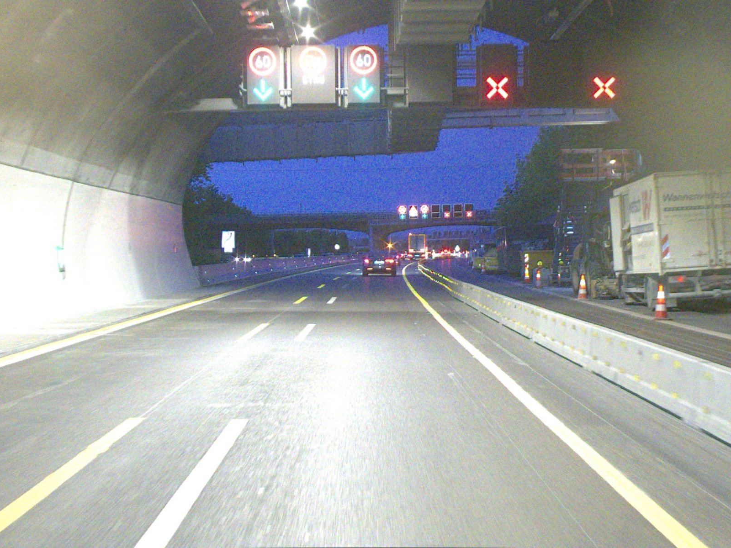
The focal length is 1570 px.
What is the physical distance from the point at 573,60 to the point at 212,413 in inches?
1054

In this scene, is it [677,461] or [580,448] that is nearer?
[677,461]

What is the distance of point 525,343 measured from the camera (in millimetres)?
25082

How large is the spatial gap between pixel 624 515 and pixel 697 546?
3.36 feet

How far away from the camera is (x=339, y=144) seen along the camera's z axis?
5916 centimetres

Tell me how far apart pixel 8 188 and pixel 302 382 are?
11.9 m

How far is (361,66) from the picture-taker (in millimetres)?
39792

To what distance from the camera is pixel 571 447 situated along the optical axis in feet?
39.6

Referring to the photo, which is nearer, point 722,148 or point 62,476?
point 62,476

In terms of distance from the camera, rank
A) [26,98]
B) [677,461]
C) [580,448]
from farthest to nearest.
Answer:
[26,98] → [580,448] → [677,461]

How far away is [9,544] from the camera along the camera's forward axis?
317 inches

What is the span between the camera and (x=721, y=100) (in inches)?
1552

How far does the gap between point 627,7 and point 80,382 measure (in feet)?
71.3

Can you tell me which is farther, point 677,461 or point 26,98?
point 26,98

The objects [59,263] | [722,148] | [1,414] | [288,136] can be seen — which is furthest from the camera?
[288,136]

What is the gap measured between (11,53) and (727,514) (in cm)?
1750

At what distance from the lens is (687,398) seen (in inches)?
537

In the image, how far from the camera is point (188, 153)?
46819 mm

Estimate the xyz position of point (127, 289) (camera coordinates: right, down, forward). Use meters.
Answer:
(-6.19, 0.41, 40.72)

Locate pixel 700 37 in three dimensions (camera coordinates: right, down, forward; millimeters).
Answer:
(7584, -5337, 35458)

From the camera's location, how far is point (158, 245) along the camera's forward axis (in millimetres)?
47007

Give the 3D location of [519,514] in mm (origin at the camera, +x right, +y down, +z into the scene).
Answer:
(887, 1373, 9000)

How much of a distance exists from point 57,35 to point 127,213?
15.7 meters
